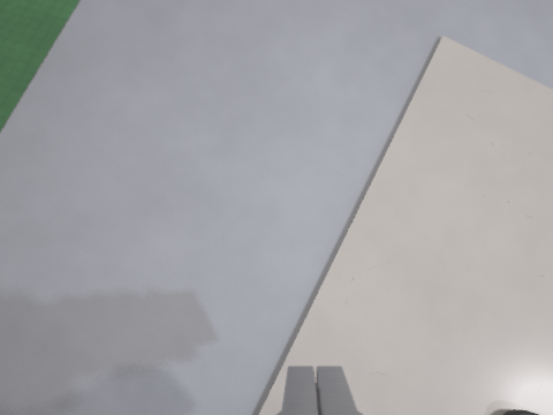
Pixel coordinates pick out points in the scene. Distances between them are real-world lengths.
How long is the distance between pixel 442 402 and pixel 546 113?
0.641 ft

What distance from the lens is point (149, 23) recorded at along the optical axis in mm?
263

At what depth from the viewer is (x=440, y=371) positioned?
0.20 metres

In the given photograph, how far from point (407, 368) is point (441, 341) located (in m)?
0.02

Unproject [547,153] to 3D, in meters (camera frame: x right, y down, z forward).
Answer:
(0.166, -0.033, 0.261)

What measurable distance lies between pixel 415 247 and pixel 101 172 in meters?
0.17

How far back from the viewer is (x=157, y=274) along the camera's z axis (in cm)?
20.3

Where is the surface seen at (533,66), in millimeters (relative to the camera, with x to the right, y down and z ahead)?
(177, -97, 294)

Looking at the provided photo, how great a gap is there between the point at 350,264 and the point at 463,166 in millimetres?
95

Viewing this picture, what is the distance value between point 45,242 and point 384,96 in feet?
0.67

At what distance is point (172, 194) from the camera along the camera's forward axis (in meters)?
0.22

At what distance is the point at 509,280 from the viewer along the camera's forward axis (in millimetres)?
223

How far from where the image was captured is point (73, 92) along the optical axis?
237 millimetres

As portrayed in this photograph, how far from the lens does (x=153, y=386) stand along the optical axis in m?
0.18

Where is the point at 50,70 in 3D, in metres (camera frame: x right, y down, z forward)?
(-0.126, -0.076, 0.240)

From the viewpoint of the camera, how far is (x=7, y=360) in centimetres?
18.1

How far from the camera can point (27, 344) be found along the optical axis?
184 millimetres
